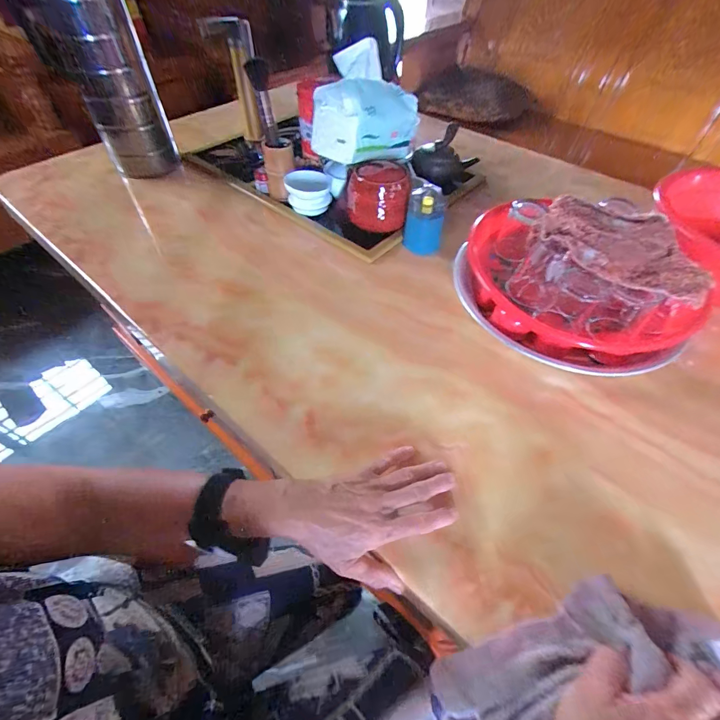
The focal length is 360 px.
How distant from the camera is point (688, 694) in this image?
0.244 meters

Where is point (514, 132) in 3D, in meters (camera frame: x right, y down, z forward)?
(0.700, -1.032, 1.650)

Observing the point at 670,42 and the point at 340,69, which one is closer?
the point at 340,69

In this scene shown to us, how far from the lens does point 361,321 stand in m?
0.502

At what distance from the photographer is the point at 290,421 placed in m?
0.409

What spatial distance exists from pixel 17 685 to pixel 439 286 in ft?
1.789

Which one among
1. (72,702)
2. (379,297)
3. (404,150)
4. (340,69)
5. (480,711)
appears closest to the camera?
(72,702)

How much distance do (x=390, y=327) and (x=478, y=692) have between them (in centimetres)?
37.6

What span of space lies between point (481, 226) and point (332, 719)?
0.623m

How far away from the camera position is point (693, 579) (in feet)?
1.066

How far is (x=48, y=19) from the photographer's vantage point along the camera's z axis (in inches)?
24.36

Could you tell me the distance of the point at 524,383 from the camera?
1.473 ft

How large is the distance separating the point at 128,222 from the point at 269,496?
0.617m

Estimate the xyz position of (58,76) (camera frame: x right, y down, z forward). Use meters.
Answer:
(-0.562, -0.527, 0.678)

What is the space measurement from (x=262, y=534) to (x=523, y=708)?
9.34 inches

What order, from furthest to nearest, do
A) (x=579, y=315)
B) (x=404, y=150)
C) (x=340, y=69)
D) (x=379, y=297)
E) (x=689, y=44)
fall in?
(x=689, y=44), (x=404, y=150), (x=340, y=69), (x=379, y=297), (x=579, y=315)

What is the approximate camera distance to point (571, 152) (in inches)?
62.39

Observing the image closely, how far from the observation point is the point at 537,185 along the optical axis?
0.806 metres

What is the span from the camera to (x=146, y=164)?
0.777 meters

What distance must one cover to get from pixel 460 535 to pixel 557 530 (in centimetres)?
9.6

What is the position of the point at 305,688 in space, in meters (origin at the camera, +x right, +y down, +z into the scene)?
(-0.061, 0.366, 0.406)

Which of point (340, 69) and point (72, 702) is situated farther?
point (340, 69)
